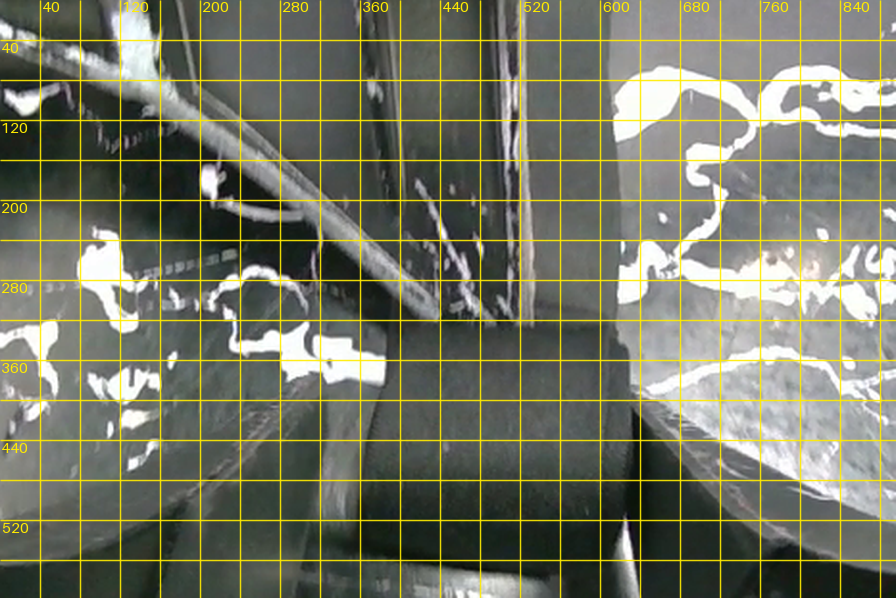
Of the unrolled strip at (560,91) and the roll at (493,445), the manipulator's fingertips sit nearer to the roll.
